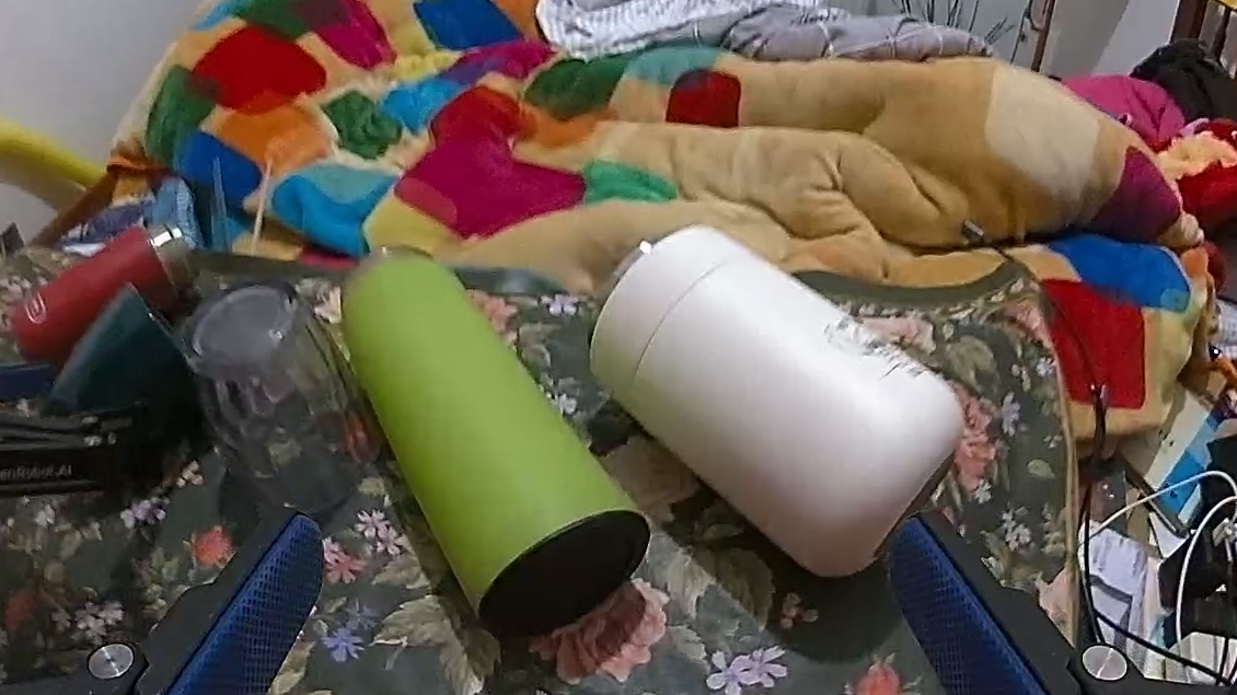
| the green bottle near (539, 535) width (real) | 6 centimetres |
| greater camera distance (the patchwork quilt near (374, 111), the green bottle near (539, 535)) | The patchwork quilt |
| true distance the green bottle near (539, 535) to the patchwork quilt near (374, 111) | 71 centimetres |
